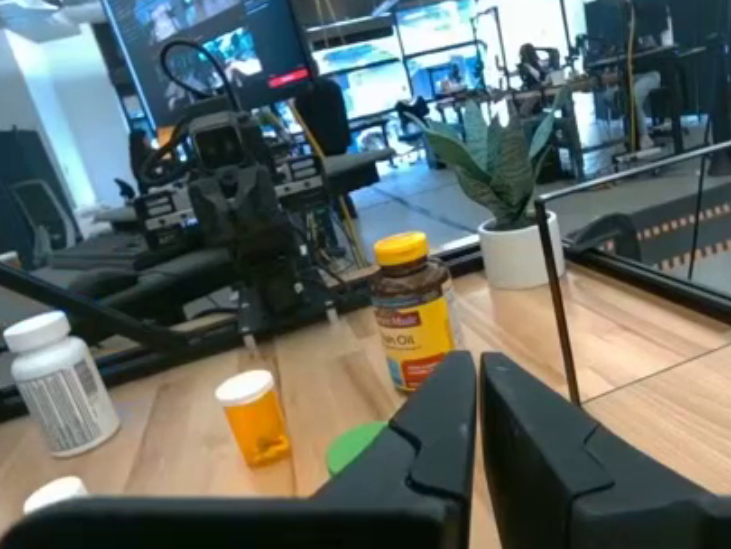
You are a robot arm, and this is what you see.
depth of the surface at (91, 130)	440.8 centimetres
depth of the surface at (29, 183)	385.1 centimetres
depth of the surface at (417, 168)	459.3 centimetres
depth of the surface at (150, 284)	92.3 centimetres
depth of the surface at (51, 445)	59.1 centimetres
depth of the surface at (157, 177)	60.7 centimetres
